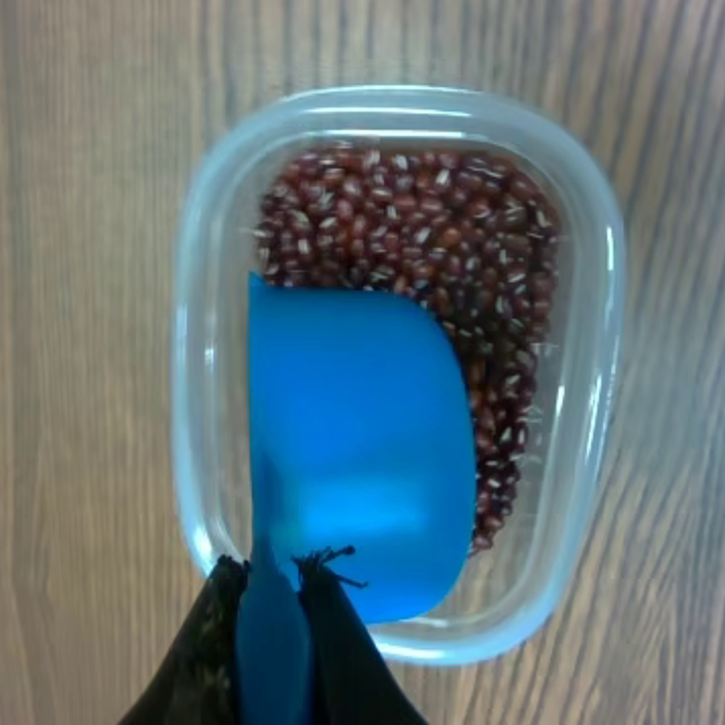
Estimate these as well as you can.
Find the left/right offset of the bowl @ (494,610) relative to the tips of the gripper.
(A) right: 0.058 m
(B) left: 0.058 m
A
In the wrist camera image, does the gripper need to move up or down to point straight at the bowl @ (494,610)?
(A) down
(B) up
A
